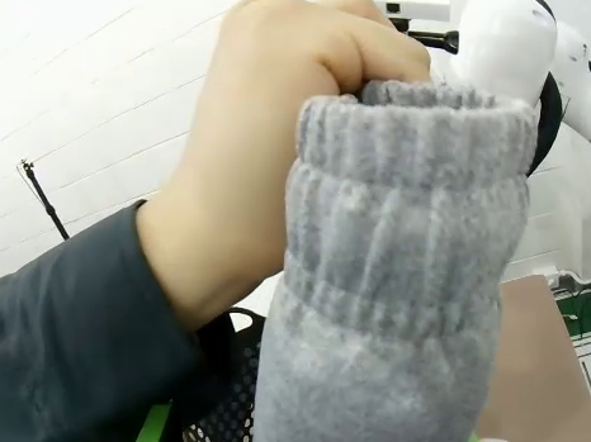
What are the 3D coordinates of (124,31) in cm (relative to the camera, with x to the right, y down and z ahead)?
(-65.3, -76.4, 162.1)

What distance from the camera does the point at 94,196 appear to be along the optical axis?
1.97m

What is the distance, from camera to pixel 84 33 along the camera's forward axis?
1.64 meters

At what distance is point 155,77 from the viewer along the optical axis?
1.70 metres

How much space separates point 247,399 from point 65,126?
165.5 cm

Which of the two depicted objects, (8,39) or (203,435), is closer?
(203,435)

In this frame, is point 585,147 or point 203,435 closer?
point 203,435

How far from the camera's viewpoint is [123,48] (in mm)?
1655

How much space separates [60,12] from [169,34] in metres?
0.52

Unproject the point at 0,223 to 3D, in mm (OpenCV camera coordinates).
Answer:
(-1594, -12, 2137)

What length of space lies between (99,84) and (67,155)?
384 mm

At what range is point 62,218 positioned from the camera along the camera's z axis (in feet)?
6.71

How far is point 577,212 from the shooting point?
1568 millimetres

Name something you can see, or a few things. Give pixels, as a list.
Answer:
- dark sleeve [14, 366]
- pants [393, 303]

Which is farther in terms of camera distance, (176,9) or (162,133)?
(162,133)

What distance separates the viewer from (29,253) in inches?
86.39

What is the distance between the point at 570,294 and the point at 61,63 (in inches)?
91.55

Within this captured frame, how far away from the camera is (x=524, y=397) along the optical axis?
23.59 inches
